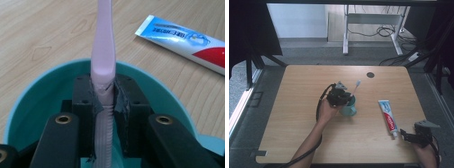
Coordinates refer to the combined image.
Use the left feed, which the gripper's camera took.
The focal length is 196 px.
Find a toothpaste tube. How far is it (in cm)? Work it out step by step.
Position in the image: (215, 46)
Edges: (207, 67), (218, 39)
Size in the image = √((218 - 207)² + (67 - 39)²) = 30 px
Physical size ≈ 3.7 cm
Distance = focal length × physical size / size in the image = 196 × 3.7 / 30 = 24.2 cm
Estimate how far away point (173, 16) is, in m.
0.307
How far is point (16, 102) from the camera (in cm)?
9.2
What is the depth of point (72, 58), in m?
0.240
